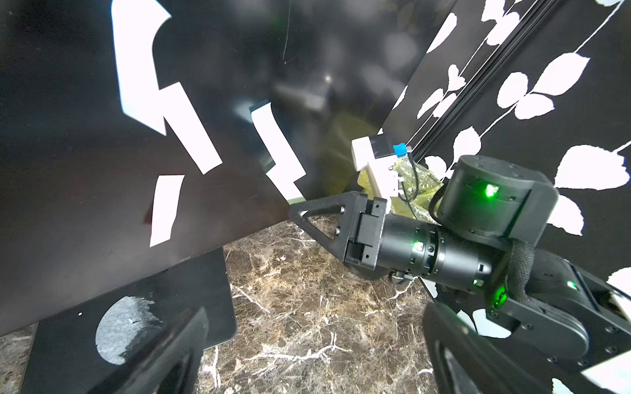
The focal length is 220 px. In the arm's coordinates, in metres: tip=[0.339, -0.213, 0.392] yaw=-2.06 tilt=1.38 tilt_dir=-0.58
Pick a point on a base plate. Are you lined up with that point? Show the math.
Base plate: at (136, 307)
Going straight down, the gripper lands: below the picture
Error right in the picture ≈ -0.151 m
Error up in the picture ≈ 0.128 m
Picture right, in the arm's axes = (cos(yaw), sin(yaw)) = (cos(-2.06), sin(-2.06)) = (-0.470, -0.883)
Picture up, in the arm's axes = (-sin(yaw), cos(yaw)) = (0.883, -0.470)
Move = error right × picture right + error up × picture up = -0.151 × (-0.470, -0.883) + 0.128 × (0.883, -0.470) = (0.184, 0.073) m
Target = tip + move = (0.339, -0.213) + (0.184, 0.073) = (0.523, -0.140) m
Length of the move = √(0.184² + 0.073²) = 0.198 m
Lined up (within 0.02 m)? 0.198 ≥ 0.02, so no
